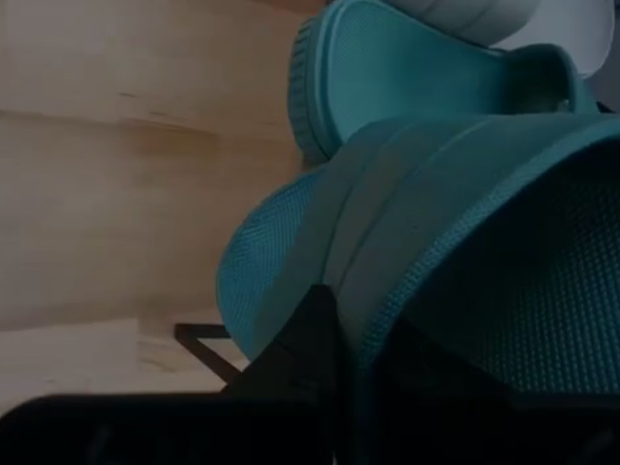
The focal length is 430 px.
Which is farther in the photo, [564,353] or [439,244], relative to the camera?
[564,353]

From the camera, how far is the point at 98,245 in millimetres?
296

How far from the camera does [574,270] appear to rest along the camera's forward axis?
12.2cm

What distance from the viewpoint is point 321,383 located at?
0.060 metres

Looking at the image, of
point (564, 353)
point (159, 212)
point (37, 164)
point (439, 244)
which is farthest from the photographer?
point (159, 212)

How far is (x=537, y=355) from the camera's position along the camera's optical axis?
0.120 meters

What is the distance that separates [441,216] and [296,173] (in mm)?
304

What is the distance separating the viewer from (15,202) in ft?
0.876

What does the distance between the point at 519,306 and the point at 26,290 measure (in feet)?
0.950

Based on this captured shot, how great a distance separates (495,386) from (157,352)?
12.19 inches

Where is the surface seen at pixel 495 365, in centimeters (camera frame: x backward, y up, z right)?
(-12.3, -3.8, 5.3)

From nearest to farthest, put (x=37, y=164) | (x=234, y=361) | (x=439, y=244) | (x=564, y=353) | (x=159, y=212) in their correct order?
(x=439, y=244), (x=564, y=353), (x=37, y=164), (x=159, y=212), (x=234, y=361)

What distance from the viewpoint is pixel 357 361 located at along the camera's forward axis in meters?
0.080

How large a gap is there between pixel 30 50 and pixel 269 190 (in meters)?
0.193

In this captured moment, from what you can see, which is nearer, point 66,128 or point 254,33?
point 66,128

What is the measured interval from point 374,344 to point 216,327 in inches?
11.61

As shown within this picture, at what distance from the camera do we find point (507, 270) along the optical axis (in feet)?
0.430

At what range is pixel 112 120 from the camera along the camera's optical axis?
296 mm

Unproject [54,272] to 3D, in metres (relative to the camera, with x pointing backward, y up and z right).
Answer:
(-0.282, -0.027, -0.173)

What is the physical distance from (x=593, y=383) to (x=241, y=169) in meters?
0.289

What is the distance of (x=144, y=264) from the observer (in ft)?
1.030

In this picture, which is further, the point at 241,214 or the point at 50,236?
the point at 241,214

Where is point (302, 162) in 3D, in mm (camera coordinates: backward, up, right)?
(-382, 62, -7)
